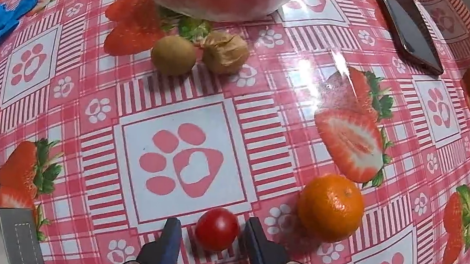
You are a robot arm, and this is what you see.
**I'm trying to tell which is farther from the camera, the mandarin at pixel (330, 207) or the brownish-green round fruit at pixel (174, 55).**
the brownish-green round fruit

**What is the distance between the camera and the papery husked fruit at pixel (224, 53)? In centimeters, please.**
12.8 centimeters

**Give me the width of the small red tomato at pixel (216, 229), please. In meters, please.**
0.023 meters

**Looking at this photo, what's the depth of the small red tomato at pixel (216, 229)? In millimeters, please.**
118 millimeters

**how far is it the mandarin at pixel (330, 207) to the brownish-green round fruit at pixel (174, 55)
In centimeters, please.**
12.5 centimeters

